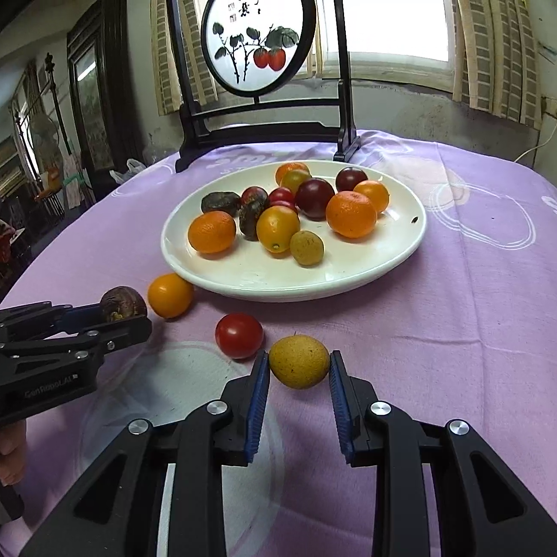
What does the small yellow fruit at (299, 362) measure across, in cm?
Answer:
Approximately 2.7 centimetres.
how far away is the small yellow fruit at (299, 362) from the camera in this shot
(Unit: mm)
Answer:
Approximately 111 millimetres.
